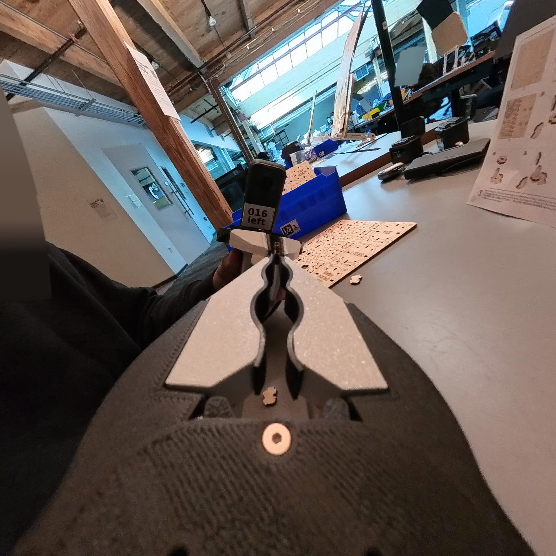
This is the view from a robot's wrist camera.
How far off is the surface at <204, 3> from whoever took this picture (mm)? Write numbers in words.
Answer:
Three thousand seven hundred six millimetres.
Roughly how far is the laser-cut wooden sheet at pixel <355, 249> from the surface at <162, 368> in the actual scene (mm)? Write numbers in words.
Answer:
Three hundred thirty-eight millimetres.
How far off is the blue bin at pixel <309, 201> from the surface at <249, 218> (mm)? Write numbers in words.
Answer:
Two hundred fifty-one millimetres.
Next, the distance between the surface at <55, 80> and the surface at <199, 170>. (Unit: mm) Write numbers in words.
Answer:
Three thousand six hundred seventy-seven millimetres.
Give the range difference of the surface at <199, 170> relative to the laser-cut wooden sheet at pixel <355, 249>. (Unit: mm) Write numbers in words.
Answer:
One thousand four hundred fifty-nine millimetres.
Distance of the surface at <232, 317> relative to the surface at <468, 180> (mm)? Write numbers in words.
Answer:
Four hundred seventy millimetres.
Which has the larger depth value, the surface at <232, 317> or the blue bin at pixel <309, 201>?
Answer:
The blue bin at pixel <309, 201>.
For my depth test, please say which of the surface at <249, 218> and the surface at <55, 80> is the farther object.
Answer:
The surface at <55, 80>.
